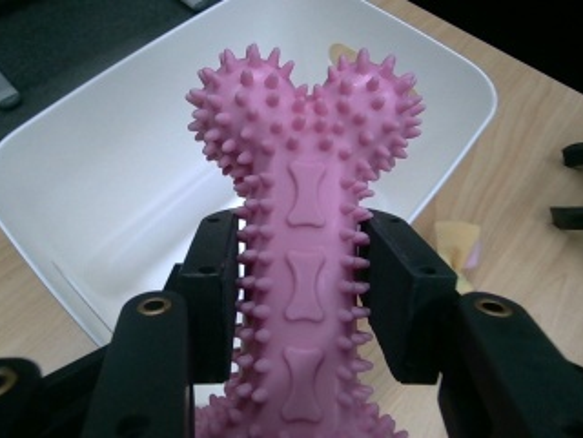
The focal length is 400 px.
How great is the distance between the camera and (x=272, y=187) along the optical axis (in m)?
0.080

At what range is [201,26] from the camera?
0.256 meters

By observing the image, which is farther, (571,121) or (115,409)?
(571,121)

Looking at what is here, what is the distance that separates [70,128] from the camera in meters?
0.221

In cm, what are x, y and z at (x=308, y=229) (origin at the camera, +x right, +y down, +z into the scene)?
(0.3, 0.2, 7.8)

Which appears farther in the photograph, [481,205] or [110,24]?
[110,24]

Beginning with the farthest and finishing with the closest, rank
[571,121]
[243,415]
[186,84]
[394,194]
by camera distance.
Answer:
1. [571,121]
2. [394,194]
3. [186,84]
4. [243,415]

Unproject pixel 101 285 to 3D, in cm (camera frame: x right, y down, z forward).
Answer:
(-14.7, 5.1, 29.4)

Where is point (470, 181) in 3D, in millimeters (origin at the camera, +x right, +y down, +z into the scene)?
(173, -36, 397)

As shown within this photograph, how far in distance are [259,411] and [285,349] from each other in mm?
12

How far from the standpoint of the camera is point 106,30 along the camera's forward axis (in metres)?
1.417

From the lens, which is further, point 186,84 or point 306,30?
point 306,30

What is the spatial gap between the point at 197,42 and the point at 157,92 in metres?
0.043

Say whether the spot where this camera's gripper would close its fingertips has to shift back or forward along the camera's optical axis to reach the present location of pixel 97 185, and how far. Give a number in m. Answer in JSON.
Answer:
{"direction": "forward", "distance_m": 0.152}

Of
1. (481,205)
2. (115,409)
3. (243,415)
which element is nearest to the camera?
(115,409)

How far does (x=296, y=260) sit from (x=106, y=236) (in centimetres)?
27.0

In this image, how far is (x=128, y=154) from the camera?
0.274 meters

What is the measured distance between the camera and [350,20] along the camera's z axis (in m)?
0.286

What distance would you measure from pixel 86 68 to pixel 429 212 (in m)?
1.362

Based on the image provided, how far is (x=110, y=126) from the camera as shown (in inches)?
9.69

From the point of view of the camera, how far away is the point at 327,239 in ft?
0.256

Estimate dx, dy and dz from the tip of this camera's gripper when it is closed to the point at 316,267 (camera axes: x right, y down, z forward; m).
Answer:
(0.004, 0.002, -0.038)

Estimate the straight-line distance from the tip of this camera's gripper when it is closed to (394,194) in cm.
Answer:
25.8

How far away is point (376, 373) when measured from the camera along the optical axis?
30.3cm

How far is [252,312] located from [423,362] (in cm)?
3.4

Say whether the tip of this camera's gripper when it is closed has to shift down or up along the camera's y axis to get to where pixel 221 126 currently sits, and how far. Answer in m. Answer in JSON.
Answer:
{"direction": "up", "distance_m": 0.028}

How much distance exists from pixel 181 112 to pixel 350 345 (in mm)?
258
